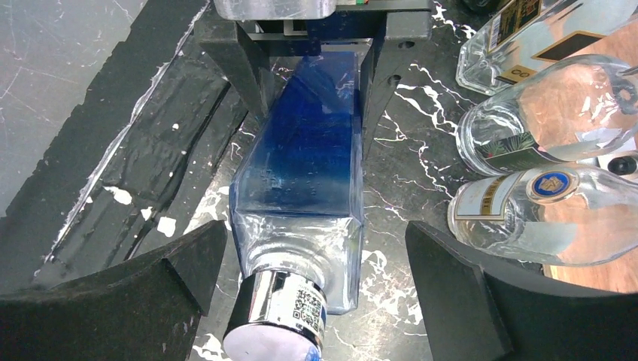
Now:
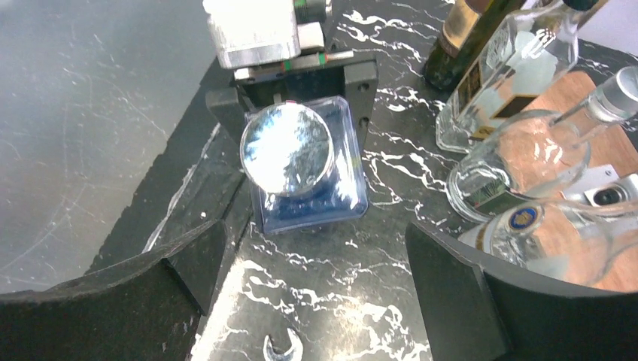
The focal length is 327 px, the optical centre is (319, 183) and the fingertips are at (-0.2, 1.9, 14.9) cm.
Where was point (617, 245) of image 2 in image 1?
out of view
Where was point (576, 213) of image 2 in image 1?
[612, 186]
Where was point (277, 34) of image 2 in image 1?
out of view
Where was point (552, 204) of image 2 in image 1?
[588, 173]
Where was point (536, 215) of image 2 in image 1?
[569, 183]
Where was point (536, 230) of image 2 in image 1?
[565, 199]
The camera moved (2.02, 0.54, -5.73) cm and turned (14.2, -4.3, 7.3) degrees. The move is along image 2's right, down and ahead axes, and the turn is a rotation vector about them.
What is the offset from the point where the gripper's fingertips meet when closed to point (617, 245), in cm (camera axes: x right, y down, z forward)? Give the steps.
Same point in image 1: out of view, so can't triangulate
Estimated depth ≈ 24.2 cm
Right of the camera ≈ 22.3 cm
Down from the camera ≈ 4.6 cm
Offset = (right, down, depth) - fingertips = (22.3, 4.6, 24.2) - (-0.2, 1.9, 14.9) = (22.5, 2.7, 9.3) cm
Between the fingers? no
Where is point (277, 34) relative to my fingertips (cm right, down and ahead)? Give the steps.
Same point in image 1: out of view, so can't triangulate
Estimated depth ≈ 15.5 cm
Right of the camera = (x - centre x) × depth / focal length = (277 - 319) × 15.5 / 327 = -2.0 cm
Down from the camera = (y - centre y) × depth / focal length = (34 - 183) × 15.5 / 327 = -7.1 cm
Offset = (right, down, depth) - fingertips = (-2.0, -7.1, 15.5) - (-0.2, 1.9, 14.9) = (-1.8, -9.0, 0.6) cm
Between the fingers? no
